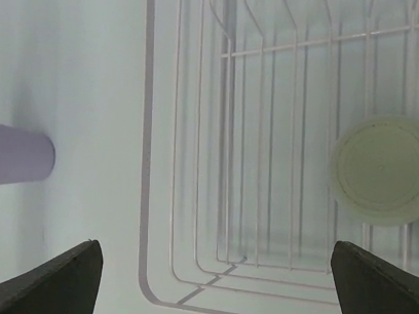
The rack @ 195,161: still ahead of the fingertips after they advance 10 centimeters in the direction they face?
yes
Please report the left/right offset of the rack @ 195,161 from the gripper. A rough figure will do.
I'd say 2 centimeters to the left.
